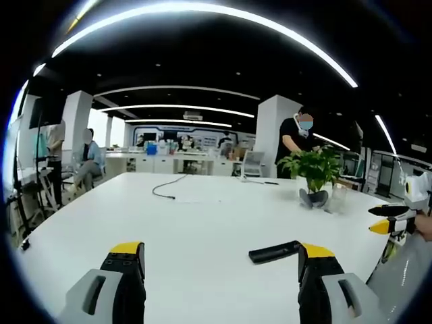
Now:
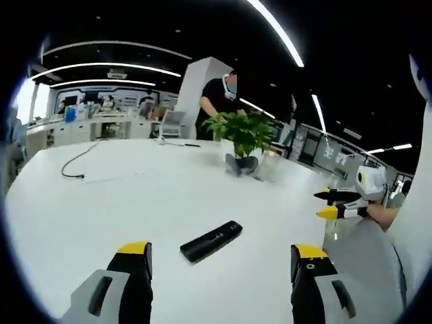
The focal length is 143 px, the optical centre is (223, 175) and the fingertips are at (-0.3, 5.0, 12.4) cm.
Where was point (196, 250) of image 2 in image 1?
[261, 256]
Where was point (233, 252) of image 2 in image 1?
[293, 263]
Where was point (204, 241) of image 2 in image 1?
[270, 251]
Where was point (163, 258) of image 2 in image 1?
[233, 258]
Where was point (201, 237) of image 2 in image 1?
[267, 248]
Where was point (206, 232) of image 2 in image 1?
[273, 245]
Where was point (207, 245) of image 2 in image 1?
[271, 254]
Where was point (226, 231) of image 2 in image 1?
[289, 247]
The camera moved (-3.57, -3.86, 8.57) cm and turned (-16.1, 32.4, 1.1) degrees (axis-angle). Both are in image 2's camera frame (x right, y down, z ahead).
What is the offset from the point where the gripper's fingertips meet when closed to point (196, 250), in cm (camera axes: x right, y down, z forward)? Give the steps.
Same point in image 1: (261, 256)
Lens distortion: too large to triangulate
Estimated depth: about 22.4 cm
Right of the camera: about -4.9 cm
Down from the camera: about 13.2 cm
From the fingertips = (right, down, depth) - fingertips = (-4.9, 13.2, 22.4) - (-0.3, 5.0, 12.4) = (-4.6, 8.2, 10.0) cm
If I closed now, would that point be between the fingertips? no
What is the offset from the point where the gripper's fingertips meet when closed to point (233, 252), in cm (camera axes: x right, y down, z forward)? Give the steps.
Same point in image 1: (293, 263)
Lens distortion: too large to triangulate
Estimated depth: about 25.5 cm
Right of the camera: about 2.0 cm
Down from the camera: about 15.3 cm
From the fingertips = (right, down, depth) - fingertips = (2.0, 15.3, 25.5) - (-0.3, 5.0, 12.4) = (2.3, 10.3, 13.1) cm
If I closed now, would that point be between the fingertips? no
